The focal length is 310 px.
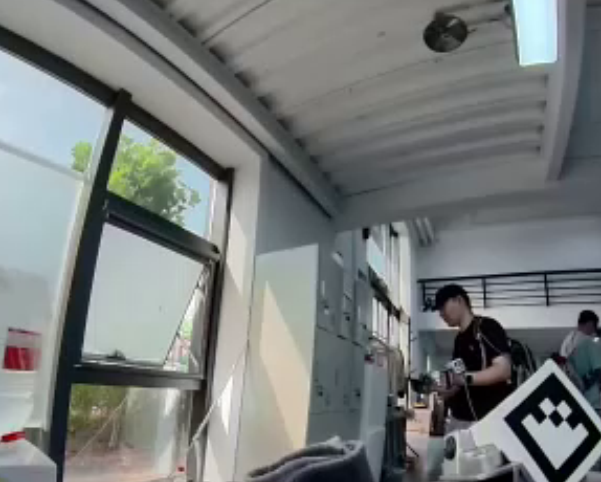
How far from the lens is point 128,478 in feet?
4.119

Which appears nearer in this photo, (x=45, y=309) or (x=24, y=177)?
(x=45, y=309)

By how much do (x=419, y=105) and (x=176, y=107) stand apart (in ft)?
5.135

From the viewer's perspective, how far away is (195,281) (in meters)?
1.953

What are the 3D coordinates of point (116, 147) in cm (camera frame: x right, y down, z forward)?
(-93.3, -54.3, 152.5)

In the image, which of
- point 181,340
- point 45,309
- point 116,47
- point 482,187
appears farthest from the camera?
point 482,187

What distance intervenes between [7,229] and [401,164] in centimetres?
276.4

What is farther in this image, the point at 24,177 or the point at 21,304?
the point at 24,177

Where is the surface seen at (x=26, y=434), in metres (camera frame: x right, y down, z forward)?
(-1.142, 0.778, 0.839)

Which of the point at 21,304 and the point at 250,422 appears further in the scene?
the point at 250,422

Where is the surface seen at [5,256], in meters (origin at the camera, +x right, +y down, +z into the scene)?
(-1.215, -0.010, 0.983)

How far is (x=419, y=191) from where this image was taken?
289.8cm

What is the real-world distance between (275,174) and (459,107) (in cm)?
135.8

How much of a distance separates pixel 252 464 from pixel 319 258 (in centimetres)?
118.6

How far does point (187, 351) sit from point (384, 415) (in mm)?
1734

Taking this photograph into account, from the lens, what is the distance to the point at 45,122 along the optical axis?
4.179 ft

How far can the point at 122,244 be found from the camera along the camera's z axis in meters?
1.519

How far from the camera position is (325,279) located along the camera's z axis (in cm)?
179.5

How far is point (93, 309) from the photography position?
4.190ft

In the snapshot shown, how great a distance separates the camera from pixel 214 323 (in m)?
1.908

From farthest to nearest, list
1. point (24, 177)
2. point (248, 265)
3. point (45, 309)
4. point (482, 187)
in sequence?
1. point (482, 187)
2. point (248, 265)
3. point (24, 177)
4. point (45, 309)

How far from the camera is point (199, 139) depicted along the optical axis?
6.977 ft

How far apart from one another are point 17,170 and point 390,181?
9.139ft
